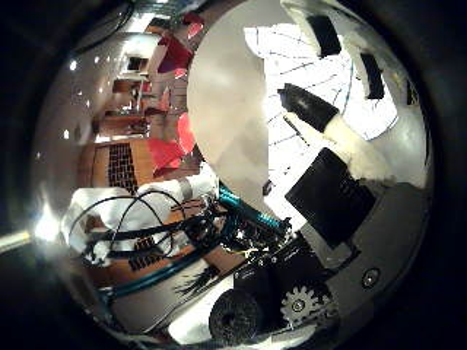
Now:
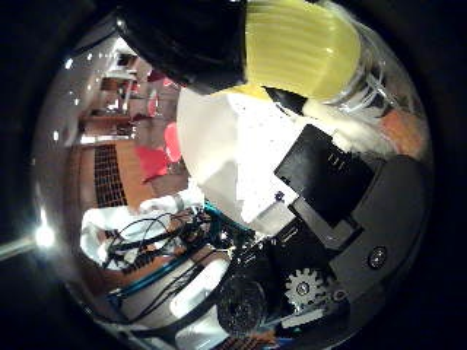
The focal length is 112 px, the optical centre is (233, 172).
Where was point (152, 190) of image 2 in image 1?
hidden
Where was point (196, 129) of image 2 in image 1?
[209, 94]
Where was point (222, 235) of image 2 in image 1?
[239, 234]
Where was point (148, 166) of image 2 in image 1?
[158, 157]
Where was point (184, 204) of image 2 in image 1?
[193, 192]
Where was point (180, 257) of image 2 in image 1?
[186, 258]
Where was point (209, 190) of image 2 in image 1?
[225, 169]
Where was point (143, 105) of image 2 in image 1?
[156, 102]
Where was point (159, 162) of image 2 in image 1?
[171, 154]
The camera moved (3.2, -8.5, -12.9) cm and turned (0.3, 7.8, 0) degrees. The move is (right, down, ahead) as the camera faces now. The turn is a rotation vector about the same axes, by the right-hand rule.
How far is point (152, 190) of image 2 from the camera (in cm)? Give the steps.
In image 1: hidden, so can't triangulate
Depth by eye ≈ 262.0 cm
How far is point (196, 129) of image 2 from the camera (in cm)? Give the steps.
In image 1: (209, 94)
Lens distortion: too large to triangulate
Depth by eye ≈ 46.3 cm
